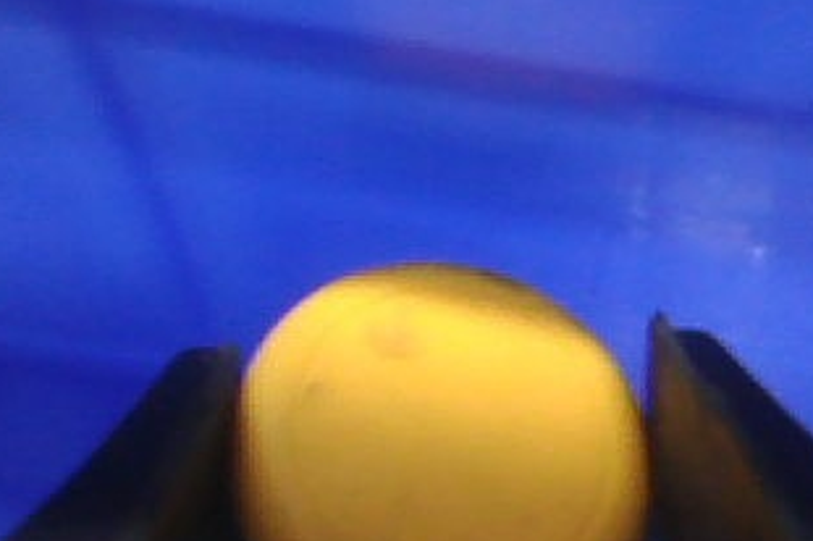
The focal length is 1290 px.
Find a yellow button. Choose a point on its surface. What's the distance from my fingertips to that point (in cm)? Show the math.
Where the fingertips would meet: at (452, 440), depth ≈ 11.7 cm
Yellow button: at (441, 468), depth ≈ 10.1 cm
Ahead = object depth - fingertip depth = 10.1 - 11.7 = -1.6 cm
Right of the fingertips ≈ -0.1 cm
Down from the fingertips ≈ -0.2 cm
Distance = √(ahead² + right² + down²) = √((-1.6)² + (-0.1)² + (-0.2)²) = 1.6 cm
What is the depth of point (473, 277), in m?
0.119
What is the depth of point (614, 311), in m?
0.162
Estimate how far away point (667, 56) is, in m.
0.111
